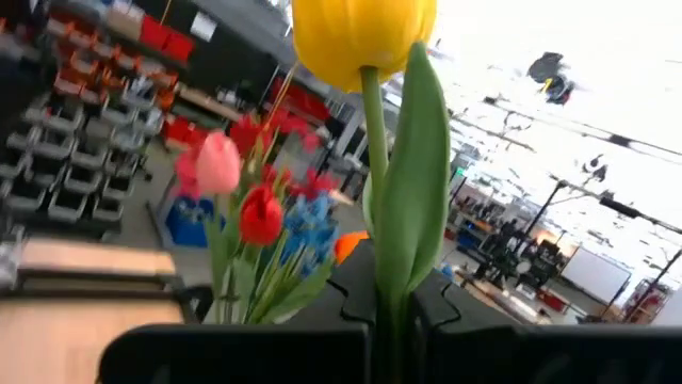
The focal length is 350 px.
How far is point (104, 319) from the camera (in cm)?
63.7
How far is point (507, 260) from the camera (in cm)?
273.9
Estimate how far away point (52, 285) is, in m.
0.63
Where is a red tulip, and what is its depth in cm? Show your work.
Pixel: (261, 218)
Opposite edges: (261, 185), (261, 244)
Apparent span = 244 - 185 = 59 px
True span: about 4.0 cm
Distance = focal length * true span / apparent span = 350 * 4.0 / 59 = 23.7 cm
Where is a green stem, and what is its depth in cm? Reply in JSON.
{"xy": [368, 70], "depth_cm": 10.3}
